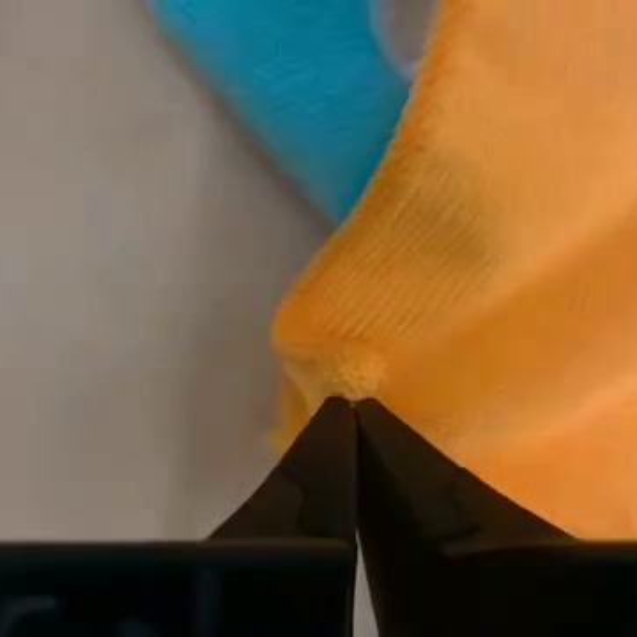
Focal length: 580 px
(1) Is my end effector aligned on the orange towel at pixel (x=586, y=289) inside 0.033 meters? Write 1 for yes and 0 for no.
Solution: 0
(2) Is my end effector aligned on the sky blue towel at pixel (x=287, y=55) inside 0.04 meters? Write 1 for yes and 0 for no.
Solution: 0
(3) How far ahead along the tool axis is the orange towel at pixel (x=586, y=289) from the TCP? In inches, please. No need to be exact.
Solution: Still 1 inch.
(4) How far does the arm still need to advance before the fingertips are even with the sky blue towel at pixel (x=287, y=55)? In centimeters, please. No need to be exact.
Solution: 4 centimeters.
